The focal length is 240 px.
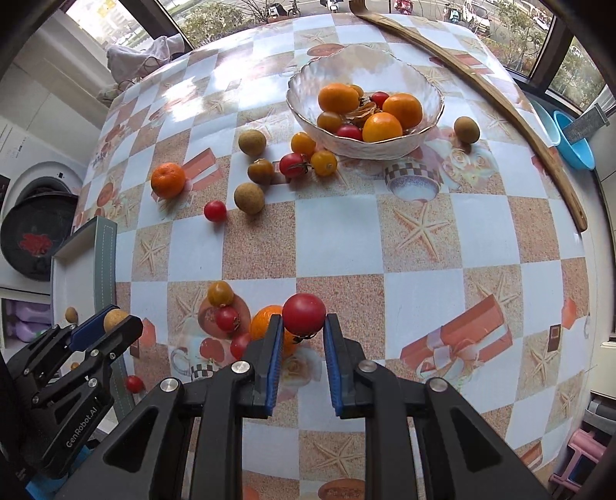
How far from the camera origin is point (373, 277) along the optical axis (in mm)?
167

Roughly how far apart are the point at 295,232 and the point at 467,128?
0.604 feet

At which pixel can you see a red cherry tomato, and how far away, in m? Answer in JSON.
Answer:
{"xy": [303, 314], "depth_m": 0.110}

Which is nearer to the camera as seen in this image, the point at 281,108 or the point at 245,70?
the point at 281,108

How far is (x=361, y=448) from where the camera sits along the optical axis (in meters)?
0.144

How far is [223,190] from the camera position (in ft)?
0.683

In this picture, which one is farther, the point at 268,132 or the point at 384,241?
the point at 268,132

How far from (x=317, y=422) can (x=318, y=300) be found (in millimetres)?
114

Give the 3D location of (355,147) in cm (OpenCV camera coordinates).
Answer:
(3.7, -7.9, 14.7)

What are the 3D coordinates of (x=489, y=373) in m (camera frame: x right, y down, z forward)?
(0.152, 0.090, 0.131)

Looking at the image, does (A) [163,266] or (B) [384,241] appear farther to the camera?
(A) [163,266]

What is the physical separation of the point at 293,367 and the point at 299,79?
0.240 metres

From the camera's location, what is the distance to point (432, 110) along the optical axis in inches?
5.59

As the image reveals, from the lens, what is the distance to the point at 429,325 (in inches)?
5.98

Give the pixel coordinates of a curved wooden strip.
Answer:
(500, 96)

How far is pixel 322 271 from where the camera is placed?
17.6cm

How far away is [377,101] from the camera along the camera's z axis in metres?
0.168

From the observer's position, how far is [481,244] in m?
0.151

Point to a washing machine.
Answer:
(38,215)

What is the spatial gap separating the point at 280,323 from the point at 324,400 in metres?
0.097

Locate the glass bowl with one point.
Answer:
(385, 69)

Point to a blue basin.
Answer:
[574,142]
